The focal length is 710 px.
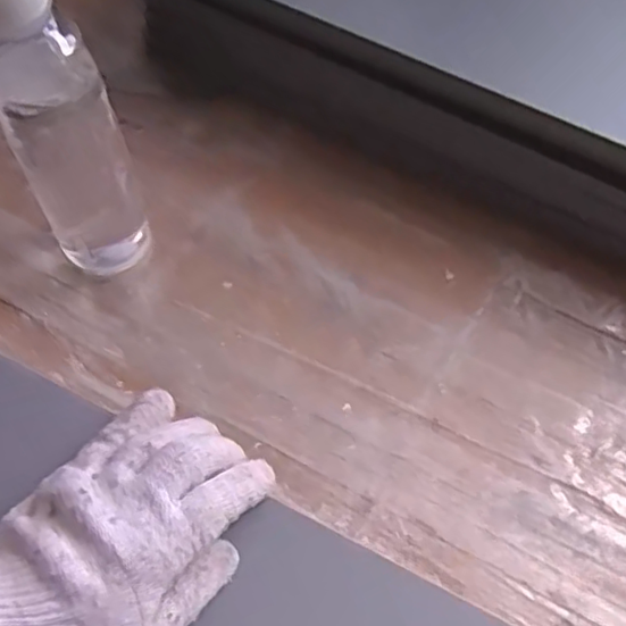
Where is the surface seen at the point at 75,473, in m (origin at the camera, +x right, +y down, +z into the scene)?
(-0.115, 0.078, 0.336)

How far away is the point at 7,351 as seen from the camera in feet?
1.368

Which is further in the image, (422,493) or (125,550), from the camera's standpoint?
(422,493)

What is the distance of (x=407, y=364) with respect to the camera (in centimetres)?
42.3

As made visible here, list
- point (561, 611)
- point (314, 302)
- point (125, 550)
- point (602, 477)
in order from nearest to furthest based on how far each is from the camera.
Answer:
point (125, 550)
point (561, 611)
point (602, 477)
point (314, 302)

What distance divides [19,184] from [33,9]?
20.9 centimetres

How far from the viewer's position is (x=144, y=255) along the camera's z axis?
0.450 m

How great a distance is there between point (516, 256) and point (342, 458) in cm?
18.3

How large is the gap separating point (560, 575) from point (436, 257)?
0.207 metres

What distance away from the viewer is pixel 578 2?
0.556m

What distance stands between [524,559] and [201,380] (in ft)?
0.669

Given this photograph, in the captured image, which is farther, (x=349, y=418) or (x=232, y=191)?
(x=232, y=191)

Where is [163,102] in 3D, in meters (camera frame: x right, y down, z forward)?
(-0.104, -0.143, 0.518)

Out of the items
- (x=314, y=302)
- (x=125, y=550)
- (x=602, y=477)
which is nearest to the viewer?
(x=125, y=550)

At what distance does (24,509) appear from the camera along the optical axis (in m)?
0.332

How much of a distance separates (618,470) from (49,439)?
0.322 meters

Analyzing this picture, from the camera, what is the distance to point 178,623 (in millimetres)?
309

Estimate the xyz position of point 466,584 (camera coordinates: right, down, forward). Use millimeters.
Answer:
(80, 141, 355)

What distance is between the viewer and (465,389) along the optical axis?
0.414 metres

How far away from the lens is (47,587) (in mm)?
290

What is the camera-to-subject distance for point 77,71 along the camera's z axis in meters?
0.355

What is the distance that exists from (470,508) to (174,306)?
0.213m

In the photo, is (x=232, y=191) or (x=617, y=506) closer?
(x=617, y=506)
